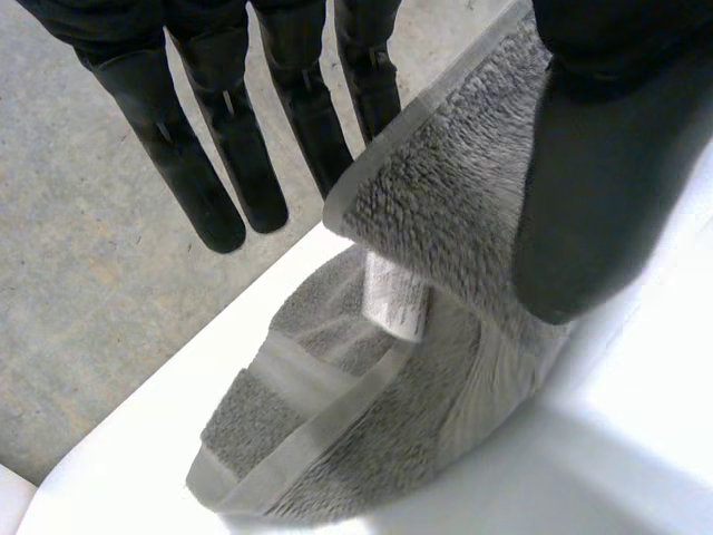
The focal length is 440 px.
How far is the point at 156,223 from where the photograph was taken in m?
0.602

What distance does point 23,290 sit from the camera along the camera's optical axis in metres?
0.552

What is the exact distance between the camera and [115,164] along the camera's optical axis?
572 mm

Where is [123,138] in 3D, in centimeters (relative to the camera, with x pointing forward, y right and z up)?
(57.2, -30.9, 17.5)

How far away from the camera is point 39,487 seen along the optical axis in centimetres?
55.8

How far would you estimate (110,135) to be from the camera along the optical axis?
56.6cm

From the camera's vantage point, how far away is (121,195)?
580 millimetres

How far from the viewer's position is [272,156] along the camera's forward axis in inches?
25.64

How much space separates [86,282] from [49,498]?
261 mm

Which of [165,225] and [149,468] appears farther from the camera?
[165,225]

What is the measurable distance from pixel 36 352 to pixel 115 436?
16.1 cm

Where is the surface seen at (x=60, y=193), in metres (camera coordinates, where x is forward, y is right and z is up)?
(0.553, -0.379, 0.099)

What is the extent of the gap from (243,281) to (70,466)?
1.047 feet

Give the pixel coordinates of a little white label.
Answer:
(396, 294)

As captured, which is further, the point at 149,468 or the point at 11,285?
the point at 11,285

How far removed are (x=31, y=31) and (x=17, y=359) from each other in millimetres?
406

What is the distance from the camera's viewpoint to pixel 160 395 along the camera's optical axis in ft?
1.773
